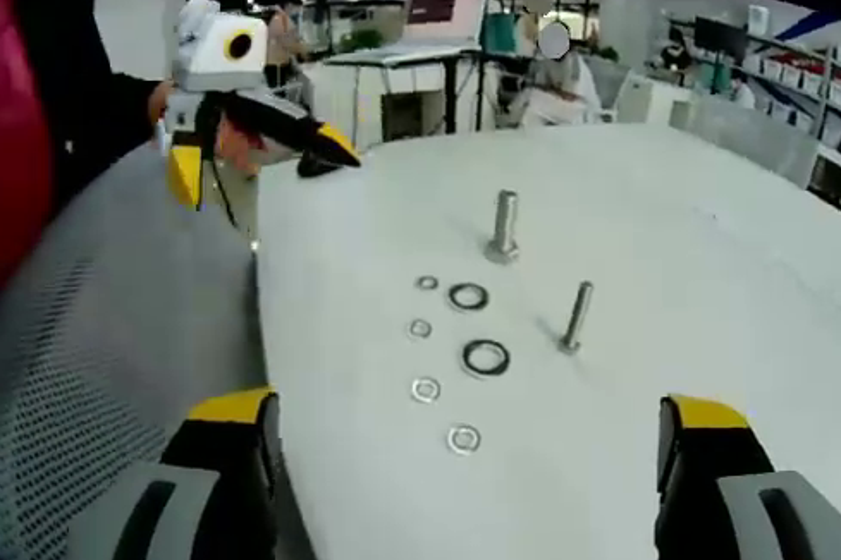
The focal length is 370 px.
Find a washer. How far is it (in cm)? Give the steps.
Position in the image: (484, 356)
Endpoints: (461, 358), (509, 358)
Size in the image = 509 - 461 = 48 px
Actual size ≈ 3.5 cm
Depth = focal length × actual size / size in the image = 370 × 3.5 / 48 = 27.0 cm
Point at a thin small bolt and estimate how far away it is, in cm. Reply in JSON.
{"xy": [503, 249], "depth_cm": 34.2}
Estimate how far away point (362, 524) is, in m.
0.144
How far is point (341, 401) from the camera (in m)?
0.213
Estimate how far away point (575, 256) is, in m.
0.367
